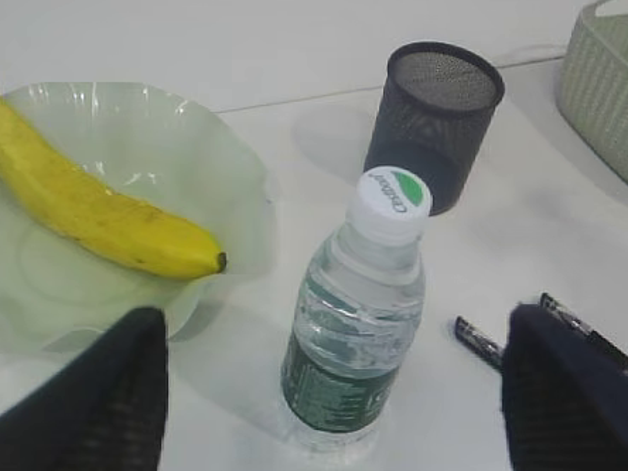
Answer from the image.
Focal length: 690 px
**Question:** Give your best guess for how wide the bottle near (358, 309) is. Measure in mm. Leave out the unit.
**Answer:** 56

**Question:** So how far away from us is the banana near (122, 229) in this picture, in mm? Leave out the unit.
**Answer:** 422

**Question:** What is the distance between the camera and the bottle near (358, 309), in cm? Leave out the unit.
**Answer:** 30.1

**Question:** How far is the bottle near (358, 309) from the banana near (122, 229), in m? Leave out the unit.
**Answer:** 0.184

